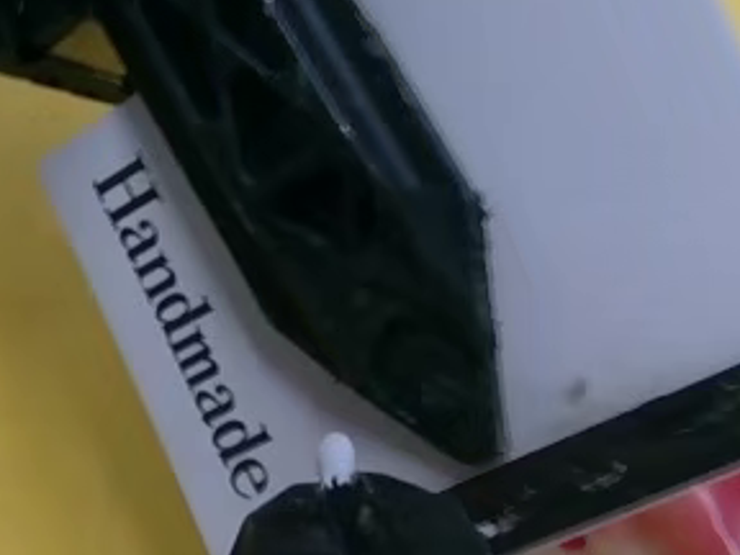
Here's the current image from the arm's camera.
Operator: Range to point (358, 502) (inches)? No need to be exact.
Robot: 4in
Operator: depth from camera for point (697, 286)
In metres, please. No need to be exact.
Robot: 0.11m
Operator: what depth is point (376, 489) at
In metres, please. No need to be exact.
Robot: 0.09m
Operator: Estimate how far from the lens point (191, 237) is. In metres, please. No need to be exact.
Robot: 0.13m
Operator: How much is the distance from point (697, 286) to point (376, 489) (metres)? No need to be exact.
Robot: 0.04m
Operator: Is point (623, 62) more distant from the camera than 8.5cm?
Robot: Yes
